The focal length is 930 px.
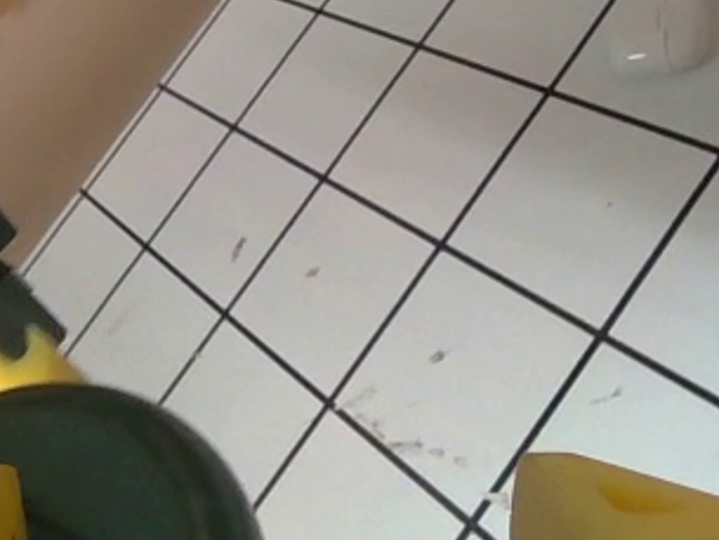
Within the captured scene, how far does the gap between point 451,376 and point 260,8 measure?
0.338 metres

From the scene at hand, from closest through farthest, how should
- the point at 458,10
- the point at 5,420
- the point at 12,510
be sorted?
the point at 12,510 < the point at 5,420 < the point at 458,10

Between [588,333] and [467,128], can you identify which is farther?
[467,128]

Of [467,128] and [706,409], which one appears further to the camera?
[467,128]

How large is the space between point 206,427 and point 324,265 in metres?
0.112

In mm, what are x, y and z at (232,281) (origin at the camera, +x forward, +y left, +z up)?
(565, 78, -7)

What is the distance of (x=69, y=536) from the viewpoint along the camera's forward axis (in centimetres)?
10.3

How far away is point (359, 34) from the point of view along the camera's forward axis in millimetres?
600

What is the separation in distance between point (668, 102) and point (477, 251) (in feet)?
0.382

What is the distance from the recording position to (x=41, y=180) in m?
0.728

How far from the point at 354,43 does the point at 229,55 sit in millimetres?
113

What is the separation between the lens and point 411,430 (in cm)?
46.1

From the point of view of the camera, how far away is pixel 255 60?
645 mm

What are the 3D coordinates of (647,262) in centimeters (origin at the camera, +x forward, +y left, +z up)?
(43.6, -12.7, 0.4)

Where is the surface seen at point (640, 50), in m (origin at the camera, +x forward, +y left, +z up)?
(0.481, -0.141, 0.112)

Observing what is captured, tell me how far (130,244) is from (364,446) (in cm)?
24.8

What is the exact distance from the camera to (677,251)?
430 mm

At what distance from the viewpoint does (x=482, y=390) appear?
17.74 inches

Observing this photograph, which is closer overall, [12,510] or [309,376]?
[12,510]

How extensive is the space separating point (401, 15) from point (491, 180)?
15.1cm

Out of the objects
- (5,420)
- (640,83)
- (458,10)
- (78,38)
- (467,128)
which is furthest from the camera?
(78,38)

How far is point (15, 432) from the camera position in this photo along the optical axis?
0.112 metres

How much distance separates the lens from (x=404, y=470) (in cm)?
45.4
